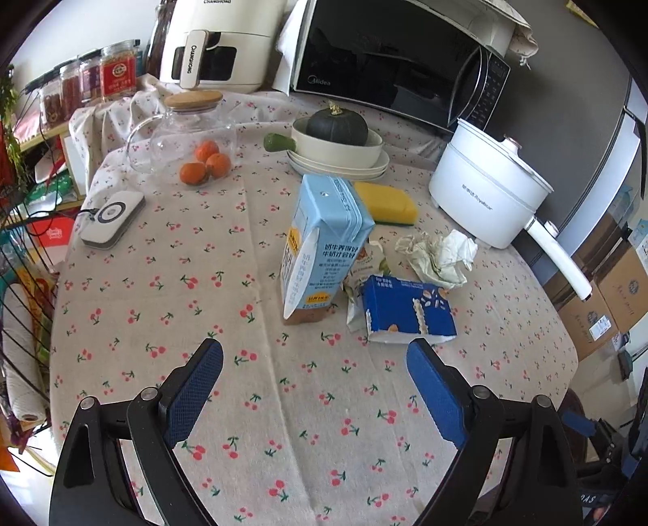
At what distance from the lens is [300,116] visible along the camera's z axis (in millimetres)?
400

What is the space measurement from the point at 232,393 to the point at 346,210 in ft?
0.497

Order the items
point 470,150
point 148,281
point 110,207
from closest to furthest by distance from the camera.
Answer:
1. point 148,281
2. point 110,207
3. point 470,150

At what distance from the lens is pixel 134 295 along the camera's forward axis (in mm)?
188

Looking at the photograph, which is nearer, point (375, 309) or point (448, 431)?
point (448, 431)

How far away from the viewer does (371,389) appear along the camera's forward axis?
0.189 metres

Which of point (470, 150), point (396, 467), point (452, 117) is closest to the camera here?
point (396, 467)

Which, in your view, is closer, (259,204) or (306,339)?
(306,339)

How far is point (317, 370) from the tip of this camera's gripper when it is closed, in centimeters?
7.6

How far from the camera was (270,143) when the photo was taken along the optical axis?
320 mm

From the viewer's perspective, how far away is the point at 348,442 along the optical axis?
0.156 metres

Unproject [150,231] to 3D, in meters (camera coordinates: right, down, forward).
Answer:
(-0.193, -0.048, 0.238)

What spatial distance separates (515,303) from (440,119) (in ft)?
1.309

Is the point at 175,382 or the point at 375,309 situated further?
the point at 375,309

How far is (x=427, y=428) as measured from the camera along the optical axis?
0.170 metres

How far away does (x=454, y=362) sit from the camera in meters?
0.213

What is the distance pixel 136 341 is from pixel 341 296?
19.8cm

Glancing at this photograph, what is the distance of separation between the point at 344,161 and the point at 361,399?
30.1 cm

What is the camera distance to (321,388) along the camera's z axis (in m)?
0.182

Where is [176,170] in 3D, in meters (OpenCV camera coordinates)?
(-0.212, -0.155, 0.311)

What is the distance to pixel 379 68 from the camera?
1.042 feet

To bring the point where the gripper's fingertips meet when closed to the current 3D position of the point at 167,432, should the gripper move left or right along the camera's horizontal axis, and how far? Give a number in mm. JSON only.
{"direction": "left", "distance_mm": 46}

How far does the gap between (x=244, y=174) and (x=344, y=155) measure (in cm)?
15.1

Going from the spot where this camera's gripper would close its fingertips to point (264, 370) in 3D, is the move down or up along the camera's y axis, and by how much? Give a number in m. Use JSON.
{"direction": "down", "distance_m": 0.042}

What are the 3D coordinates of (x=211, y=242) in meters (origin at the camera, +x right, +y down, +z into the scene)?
(-0.114, -0.033, 0.251)

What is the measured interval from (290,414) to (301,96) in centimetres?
48.0

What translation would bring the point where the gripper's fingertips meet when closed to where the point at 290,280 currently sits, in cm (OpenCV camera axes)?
(-1.8, -2.9, 4.4)
